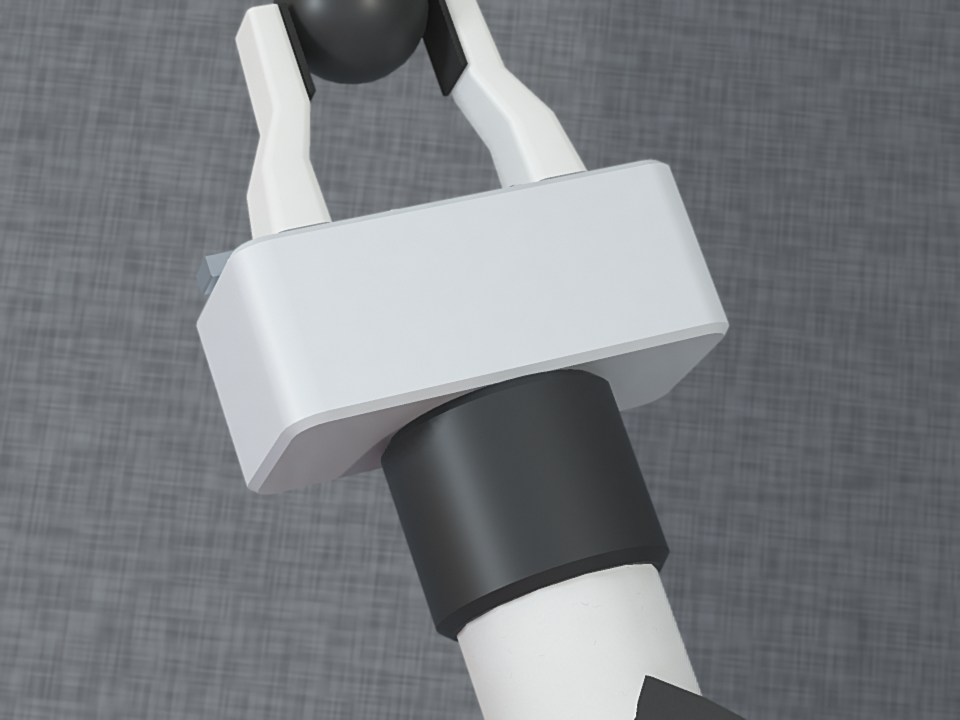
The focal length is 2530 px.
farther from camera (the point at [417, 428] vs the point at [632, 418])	the point at [632, 418]
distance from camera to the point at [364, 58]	66.1cm
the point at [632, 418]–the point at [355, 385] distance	99.4cm
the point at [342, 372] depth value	60.3cm
